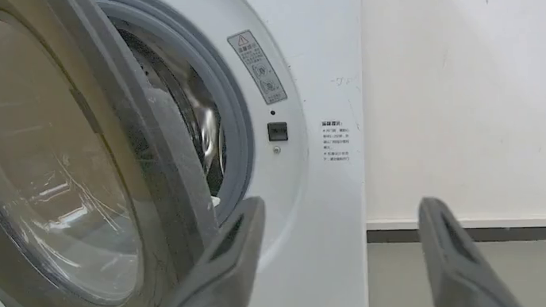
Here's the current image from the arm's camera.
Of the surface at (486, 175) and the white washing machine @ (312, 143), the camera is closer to the white washing machine @ (312, 143).
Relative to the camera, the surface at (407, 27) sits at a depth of 84 cm.
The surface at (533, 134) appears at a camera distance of 85 cm.
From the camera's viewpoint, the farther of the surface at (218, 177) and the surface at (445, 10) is the surface at (445, 10).
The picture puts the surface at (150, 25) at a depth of 45 cm.
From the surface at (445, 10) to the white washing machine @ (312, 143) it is 58 cm.
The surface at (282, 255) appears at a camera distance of 50 cm.
